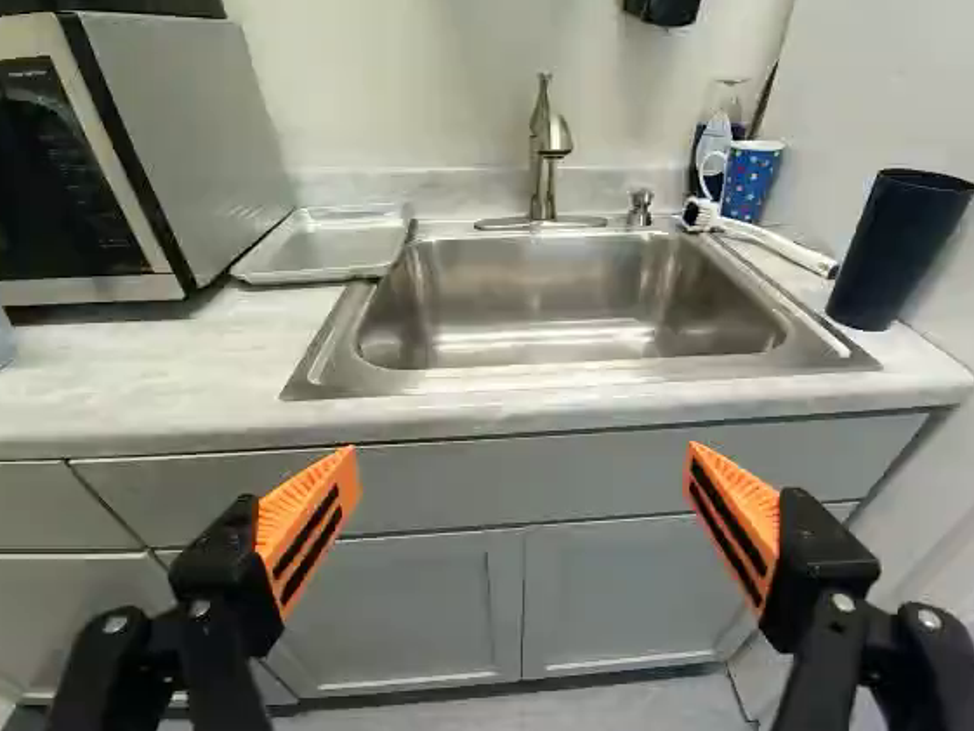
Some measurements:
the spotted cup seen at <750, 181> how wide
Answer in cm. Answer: 8.1 centimetres.
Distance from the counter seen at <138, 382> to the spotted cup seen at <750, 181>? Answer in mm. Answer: 909 millimetres.
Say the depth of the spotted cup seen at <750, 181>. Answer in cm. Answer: 70.4 centimetres.
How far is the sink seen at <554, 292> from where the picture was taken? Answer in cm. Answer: 81.6 centimetres.
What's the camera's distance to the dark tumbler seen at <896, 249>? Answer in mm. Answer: 433 millimetres.
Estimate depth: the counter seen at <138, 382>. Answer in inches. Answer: 16.7 inches.
